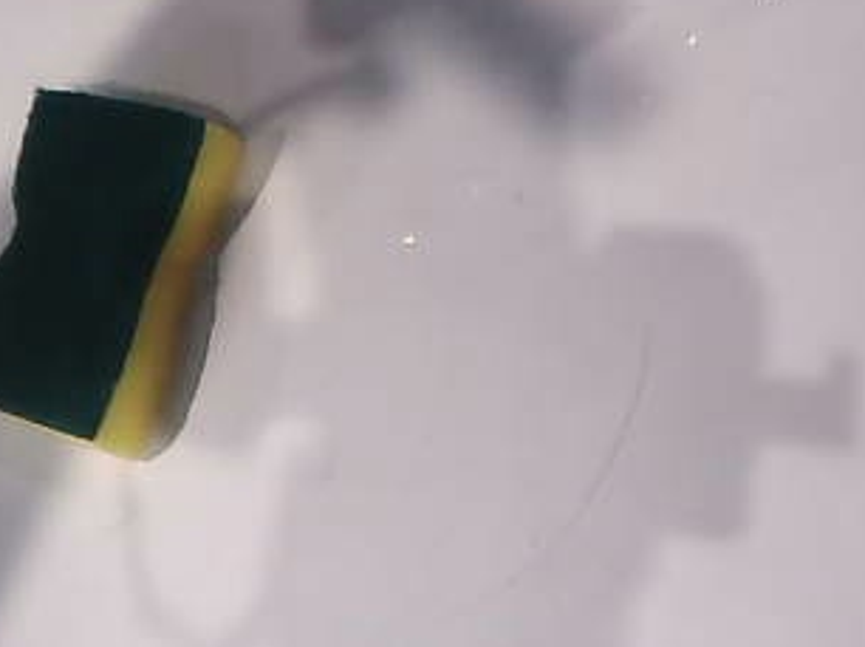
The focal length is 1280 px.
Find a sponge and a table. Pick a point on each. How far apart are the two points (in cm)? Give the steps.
Sponge: at (89, 266), depth ≈ 38.8 cm
Table: at (818, 436), depth ≈ 29.0 cm
Offset across the image ≈ 18.3 cm
Depth offset = 38.8 - 29.0 = 9.8 cm
Distance = √(offset across the image² + depth offset²) = √(18.3² + 9.8²) = 20.8 cm
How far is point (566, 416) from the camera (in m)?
0.321
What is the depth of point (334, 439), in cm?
35.4
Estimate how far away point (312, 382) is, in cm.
36.3
